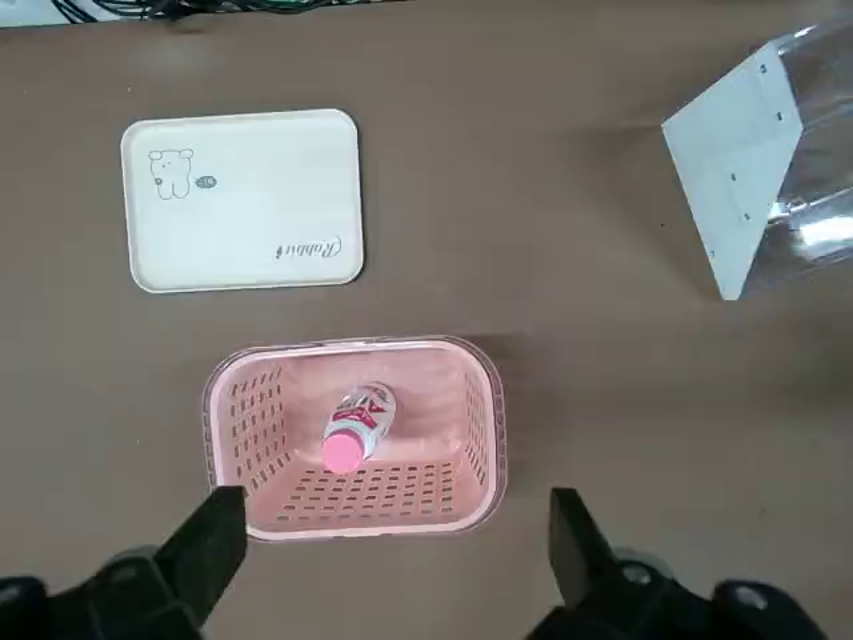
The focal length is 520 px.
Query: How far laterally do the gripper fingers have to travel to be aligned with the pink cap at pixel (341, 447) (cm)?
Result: left 7.7 cm
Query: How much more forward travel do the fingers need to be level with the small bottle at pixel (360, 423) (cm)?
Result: 34.3 cm
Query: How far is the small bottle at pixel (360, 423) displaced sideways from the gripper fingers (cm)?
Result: left 6.5 cm
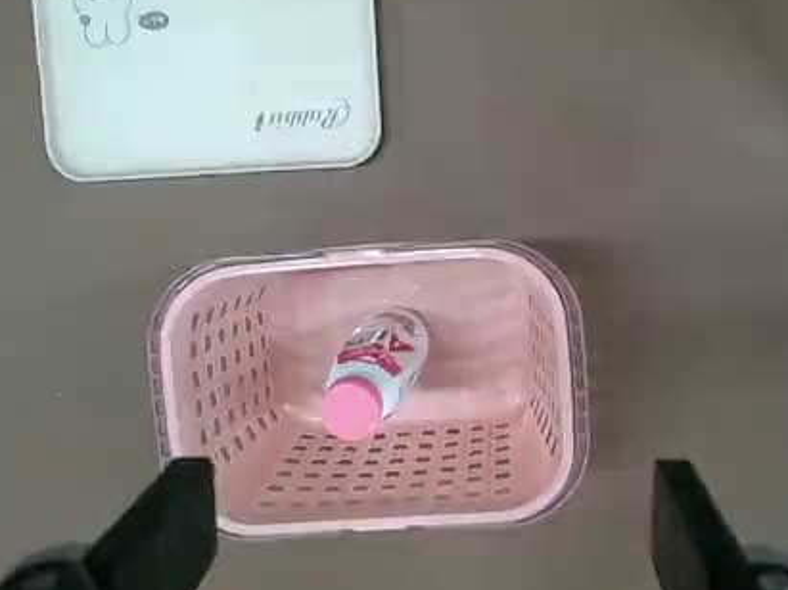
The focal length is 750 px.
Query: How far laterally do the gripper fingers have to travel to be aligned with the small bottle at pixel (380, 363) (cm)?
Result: left 6.5 cm
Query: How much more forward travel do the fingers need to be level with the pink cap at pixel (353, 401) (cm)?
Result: 30.4 cm
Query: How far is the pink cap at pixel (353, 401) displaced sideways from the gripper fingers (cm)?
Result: left 7.6 cm
